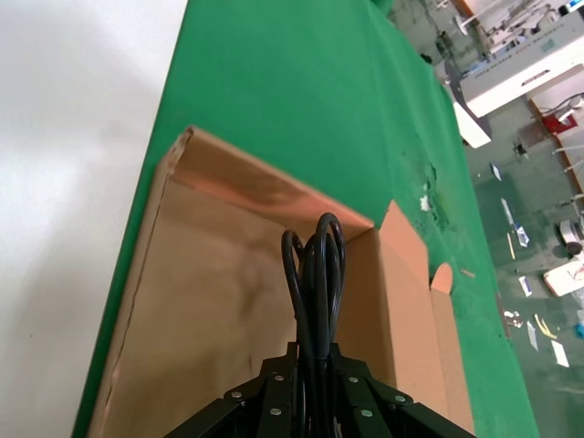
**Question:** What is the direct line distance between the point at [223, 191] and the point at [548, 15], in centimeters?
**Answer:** Around 689.6 cm.

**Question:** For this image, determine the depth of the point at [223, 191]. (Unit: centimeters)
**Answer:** Depth: 26.2 cm.

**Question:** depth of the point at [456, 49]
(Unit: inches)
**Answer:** 181.9 in, roughly.

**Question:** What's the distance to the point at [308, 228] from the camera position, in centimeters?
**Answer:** Estimated at 30.8 cm.

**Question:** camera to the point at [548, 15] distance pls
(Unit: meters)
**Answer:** Roughly 5.187 m.

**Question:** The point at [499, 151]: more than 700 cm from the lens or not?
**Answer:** nope

